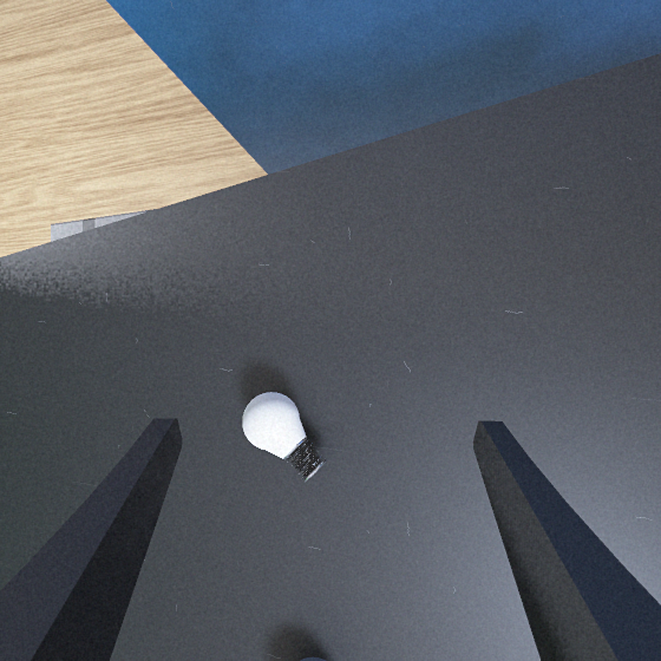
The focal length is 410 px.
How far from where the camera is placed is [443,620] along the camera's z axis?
8.56 inches

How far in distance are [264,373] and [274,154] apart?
0.524m

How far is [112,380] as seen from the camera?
27.1 centimetres

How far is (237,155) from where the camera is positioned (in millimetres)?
1057

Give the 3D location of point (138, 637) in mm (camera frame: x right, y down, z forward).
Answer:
(-120, 192, 259)

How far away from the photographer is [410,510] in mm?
224

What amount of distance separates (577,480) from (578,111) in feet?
0.614

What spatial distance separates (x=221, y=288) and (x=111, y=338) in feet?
0.277

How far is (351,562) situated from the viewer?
230 mm

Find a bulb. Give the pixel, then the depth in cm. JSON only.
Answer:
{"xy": [280, 431], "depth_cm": 21.4}

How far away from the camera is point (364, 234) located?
0.774 ft

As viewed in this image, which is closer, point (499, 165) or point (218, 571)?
point (499, 165)

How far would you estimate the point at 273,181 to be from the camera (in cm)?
25.0

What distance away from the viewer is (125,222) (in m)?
0.274

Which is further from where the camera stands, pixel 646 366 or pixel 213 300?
pixel 213 300

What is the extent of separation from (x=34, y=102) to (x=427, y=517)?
1.562 m

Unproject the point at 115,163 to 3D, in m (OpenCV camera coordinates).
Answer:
(-0.594, -0.461, 1.143)
